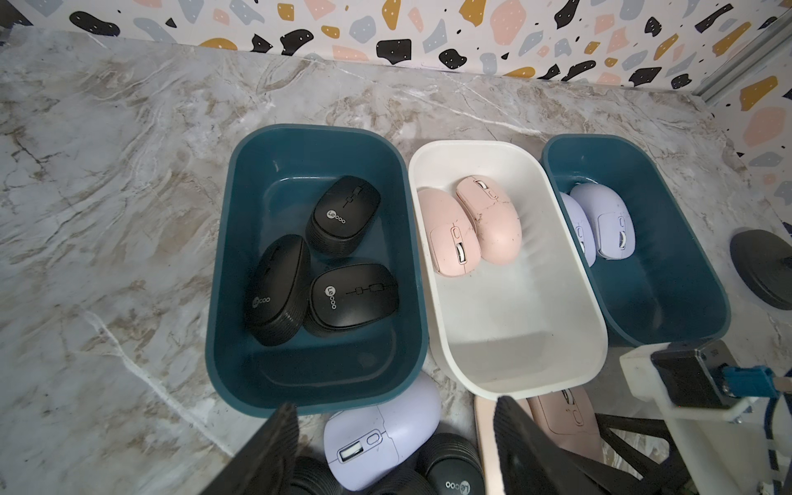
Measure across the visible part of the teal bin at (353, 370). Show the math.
Real size: about 24.0 cm
Edges: (316, 126), (316, 413)
Apparent size = 413 - 126 = 287 px
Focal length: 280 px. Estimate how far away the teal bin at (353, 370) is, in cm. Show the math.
Distance from the camera = focal length * real size / apparent size = 280 * 24.0 / 287 = 23.4 cm
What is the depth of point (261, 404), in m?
0.197
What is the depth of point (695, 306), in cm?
31.3
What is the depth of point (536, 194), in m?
0.318
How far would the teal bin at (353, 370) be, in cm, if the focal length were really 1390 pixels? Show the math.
Distance from the camera = focal length * real size / apparent size = 1390 * 24.0 / 287 = 116.2 cm
